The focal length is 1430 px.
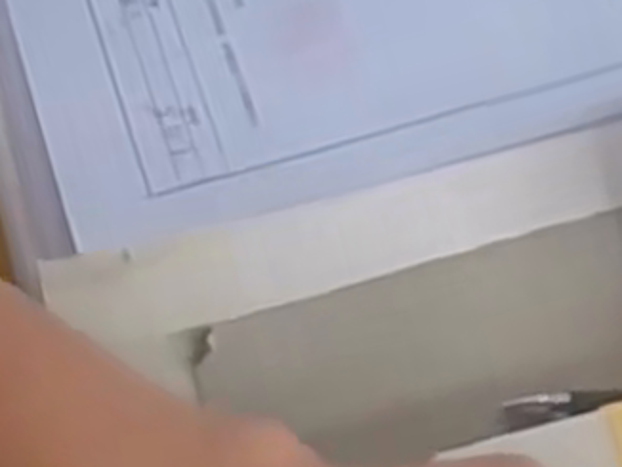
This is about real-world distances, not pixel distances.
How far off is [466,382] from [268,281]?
78 millimetres

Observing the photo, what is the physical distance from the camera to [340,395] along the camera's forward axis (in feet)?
1.60

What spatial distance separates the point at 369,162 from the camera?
1.733ft

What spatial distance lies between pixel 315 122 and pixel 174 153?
5.3 centimetres

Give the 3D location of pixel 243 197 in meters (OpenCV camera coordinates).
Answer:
(-0.024, -0.013, 0.522)

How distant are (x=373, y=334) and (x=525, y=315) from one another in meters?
0.05

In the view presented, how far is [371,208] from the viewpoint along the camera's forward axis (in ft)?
1.71

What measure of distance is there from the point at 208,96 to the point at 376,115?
6.3 cm

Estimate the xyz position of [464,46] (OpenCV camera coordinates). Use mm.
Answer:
(59, -73, 550)

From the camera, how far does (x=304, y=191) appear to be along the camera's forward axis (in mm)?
523

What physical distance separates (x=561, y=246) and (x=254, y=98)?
5.01 inches

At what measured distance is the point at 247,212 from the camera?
520 millimetres

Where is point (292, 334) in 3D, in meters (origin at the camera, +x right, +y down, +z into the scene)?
(-0.006, 0.035, 0.498)

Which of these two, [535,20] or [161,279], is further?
[535,20]

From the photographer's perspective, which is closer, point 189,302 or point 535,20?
point 189,302

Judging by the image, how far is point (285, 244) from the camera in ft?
1.68

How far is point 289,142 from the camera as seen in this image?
0.53 m

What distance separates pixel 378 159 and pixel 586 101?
85 mm

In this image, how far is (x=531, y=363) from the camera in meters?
0.49

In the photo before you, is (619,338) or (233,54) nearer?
(619,338)

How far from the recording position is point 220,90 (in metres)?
0.54
